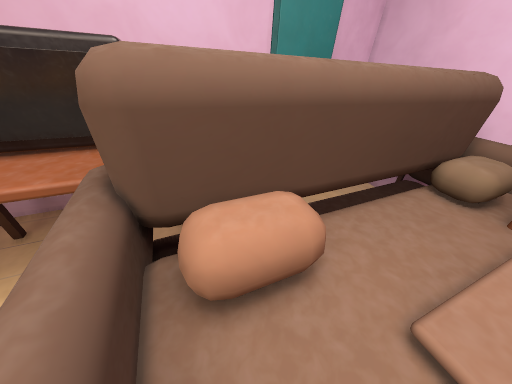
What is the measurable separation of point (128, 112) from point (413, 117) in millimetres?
1115

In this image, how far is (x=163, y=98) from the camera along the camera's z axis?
0.470 m

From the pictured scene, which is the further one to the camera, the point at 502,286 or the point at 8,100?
the point at 8,100

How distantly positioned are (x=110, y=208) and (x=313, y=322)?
64.1cm

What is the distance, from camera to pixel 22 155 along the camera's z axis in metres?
0.942

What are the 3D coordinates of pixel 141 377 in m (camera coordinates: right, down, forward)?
(-0.247, 0.401, 0.412)

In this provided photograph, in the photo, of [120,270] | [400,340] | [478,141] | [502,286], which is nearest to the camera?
[120,270]

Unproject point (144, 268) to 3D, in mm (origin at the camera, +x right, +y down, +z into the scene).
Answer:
(-372, 255, 636)

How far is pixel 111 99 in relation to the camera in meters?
0.440

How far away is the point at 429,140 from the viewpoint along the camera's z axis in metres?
1.023

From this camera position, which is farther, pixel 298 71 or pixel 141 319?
pixel 298 71

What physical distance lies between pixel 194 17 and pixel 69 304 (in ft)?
6.108

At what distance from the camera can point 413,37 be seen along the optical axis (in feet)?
5.773

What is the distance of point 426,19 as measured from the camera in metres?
1.655

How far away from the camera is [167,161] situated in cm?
54.7

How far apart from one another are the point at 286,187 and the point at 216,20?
1.547 metres

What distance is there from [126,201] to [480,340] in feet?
3.261

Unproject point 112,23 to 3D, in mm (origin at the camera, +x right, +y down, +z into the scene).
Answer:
(-965, -1133, 1282)

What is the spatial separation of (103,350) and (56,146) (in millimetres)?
1130

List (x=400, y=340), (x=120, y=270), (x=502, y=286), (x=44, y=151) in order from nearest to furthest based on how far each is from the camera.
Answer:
(x=120, y=270) → (x=400, y=340) → (x=502, y=286) → (x=44, y=151)

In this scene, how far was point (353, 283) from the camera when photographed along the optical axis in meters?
0.608

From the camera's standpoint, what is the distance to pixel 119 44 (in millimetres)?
460

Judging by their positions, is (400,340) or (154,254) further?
(154,254)
